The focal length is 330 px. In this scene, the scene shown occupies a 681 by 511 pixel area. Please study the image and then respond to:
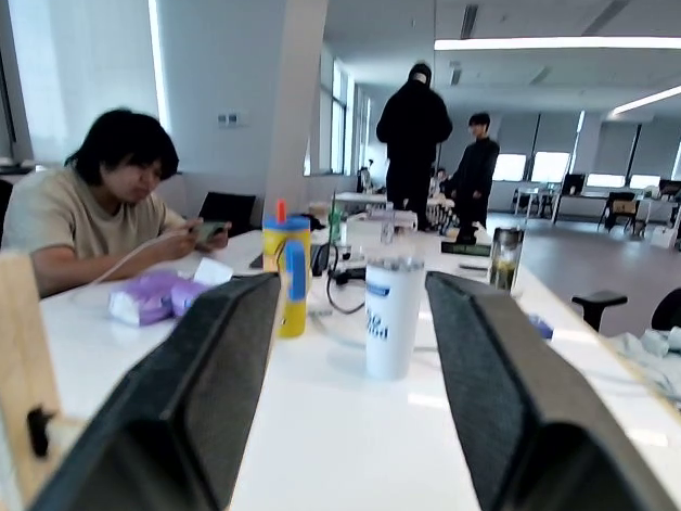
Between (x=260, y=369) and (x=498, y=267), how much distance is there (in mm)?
749

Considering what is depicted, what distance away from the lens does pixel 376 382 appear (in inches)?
18.43

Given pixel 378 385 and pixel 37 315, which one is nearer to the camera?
pixel 37 315

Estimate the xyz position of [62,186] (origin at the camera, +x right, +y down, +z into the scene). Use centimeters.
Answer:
(-75.8, -18.8, 91.1)

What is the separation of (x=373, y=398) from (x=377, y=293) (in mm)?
142

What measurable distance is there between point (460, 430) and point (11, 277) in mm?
261

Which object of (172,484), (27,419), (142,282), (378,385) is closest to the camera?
(172,484)

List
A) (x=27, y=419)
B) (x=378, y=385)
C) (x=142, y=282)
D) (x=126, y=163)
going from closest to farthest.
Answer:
1. (x=27, y=419)
2. (x=378, y=385)
3. (x=142, y=282)
4. (x=126, y=163)

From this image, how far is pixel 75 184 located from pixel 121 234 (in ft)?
0.596

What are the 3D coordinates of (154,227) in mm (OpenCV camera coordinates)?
(-645, -97, 1154)

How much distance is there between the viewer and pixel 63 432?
0.197 m

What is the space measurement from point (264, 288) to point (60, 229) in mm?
1053

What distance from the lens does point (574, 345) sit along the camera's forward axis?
584 millimetres

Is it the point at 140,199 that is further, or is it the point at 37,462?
the point at 140,199

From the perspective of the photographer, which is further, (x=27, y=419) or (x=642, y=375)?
(x=642, y=375)

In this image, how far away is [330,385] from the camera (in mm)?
459

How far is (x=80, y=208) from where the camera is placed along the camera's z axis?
3.073ft

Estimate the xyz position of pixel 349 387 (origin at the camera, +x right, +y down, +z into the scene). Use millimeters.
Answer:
(13, 187, 455)

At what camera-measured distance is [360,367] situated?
505 millimetres

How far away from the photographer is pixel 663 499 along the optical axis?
0.131 ft

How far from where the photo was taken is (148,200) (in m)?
1.131

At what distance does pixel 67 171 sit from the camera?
0.947m

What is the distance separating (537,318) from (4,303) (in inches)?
30.06
